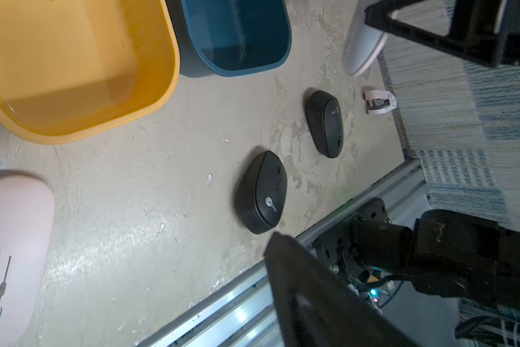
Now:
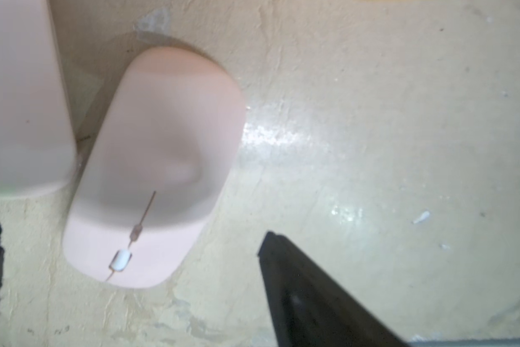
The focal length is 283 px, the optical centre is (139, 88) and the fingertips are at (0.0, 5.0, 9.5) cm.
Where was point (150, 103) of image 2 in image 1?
[2, 207]
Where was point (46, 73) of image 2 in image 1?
out of view
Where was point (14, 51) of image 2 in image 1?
out of view
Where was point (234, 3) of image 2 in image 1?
[40, 146]
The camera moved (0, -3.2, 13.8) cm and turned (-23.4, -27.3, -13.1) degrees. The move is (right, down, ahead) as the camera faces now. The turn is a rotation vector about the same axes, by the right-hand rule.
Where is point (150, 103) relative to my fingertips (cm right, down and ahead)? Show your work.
In image 1: (2, 207)
Lens distortion: small, but non-square pixels can throw off triangulation
Depth ~ 11.6 cm
Right of the camera = (x - centre x) * depth / focal length = (150 - 139) * 11.6 / 283 = 0.5 cm
Down from the camera = (y - centre y) * depth / focal length = (103 - 88) * 11.6 / 283 = 0.6 cm
Offset = (right, down, depth) - fingertips = (0.5, 0.6, 11.6) - (0.0, 5.0, 9.5) = (0.5, -4.4, 2.1) cm
If I closed now, would that point be between the fingertips? no
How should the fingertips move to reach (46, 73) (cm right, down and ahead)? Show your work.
In image 1: out of view, so can't triangulate
Depth ~ 10.6 cm
Right of the camera = (x - centre x) * depth / focal length = (46 - 139) * 10.6 / 283 = -3.5 cm
Down from the camera = (y - centre y) * depth / focal length = (73 - 88) * 10.6 / 283 = -0.6 cm
Offset = (right, down, depth) - fingertips = (-3.5, -0.6, 10.6) - (0.0, 5.0, 9.5) = (-3.5, -5.6, 1.1) cm
If I closed now, would that point be between the fingertips? no
